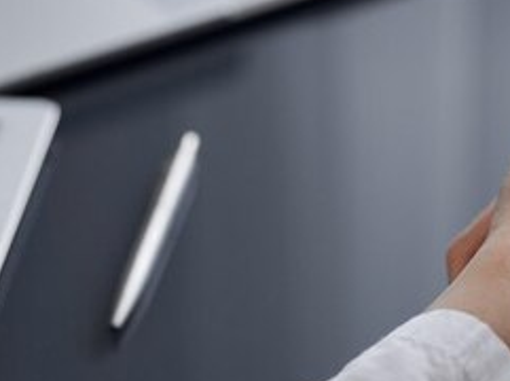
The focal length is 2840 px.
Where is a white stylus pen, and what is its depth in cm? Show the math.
Pixel: (157, 227)
Edge pixels: (115, 329), (195, 134)
Span in pixels = sqrt((195 - 115)**2 + (329 - 134)**2) = 211 px
Physical span ~ 11.4 cm
Depth = focal length * physical span / span in pixels = 2840 * 11.4 / 211 = 153.4 cm
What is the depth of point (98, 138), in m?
1.621
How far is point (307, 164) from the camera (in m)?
1.612
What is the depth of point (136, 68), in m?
1.679
